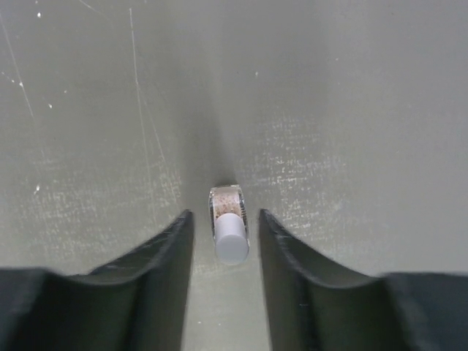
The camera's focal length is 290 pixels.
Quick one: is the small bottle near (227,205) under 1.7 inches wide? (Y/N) Y
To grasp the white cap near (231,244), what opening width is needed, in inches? approx. 0.6 inches
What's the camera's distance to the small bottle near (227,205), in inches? approx. 6.5 inches
